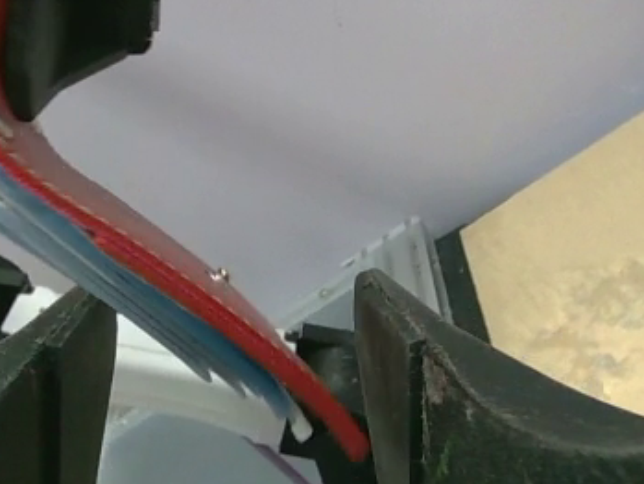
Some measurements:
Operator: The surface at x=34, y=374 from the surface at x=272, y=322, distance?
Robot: About 77 cm apart.
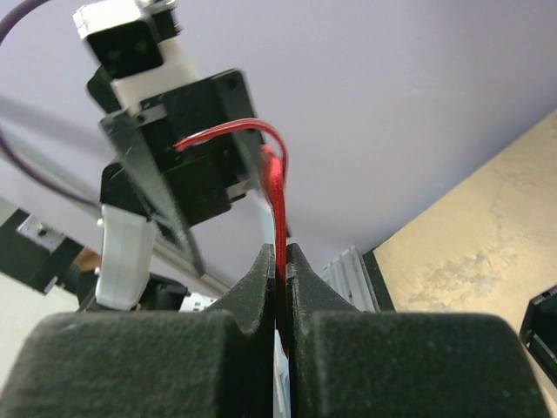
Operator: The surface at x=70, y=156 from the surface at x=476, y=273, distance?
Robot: About 77 cm apart.
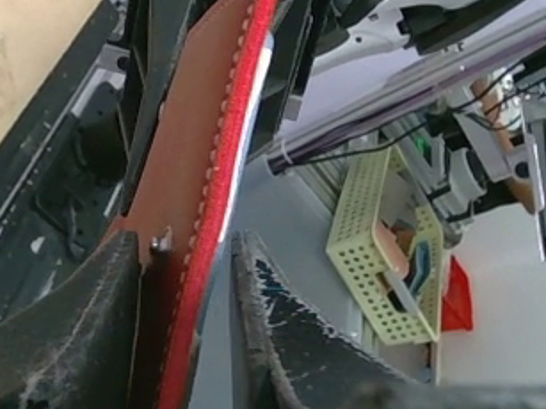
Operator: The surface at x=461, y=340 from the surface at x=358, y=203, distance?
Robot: About 260 cm apart.
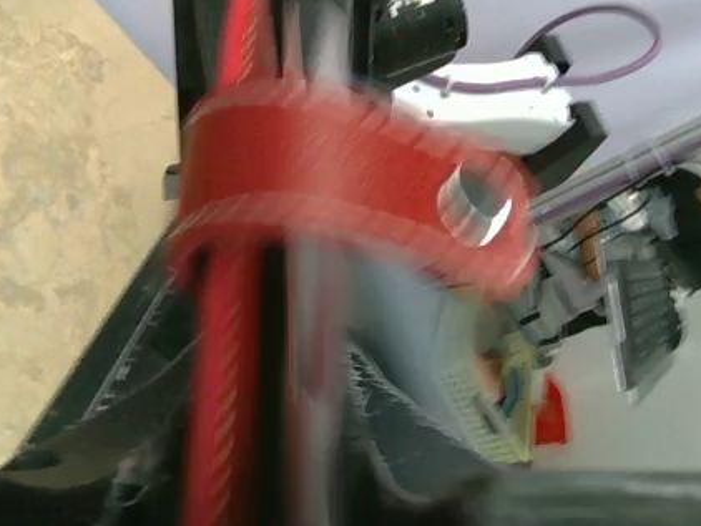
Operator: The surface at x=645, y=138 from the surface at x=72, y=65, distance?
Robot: About 70 cm apart.
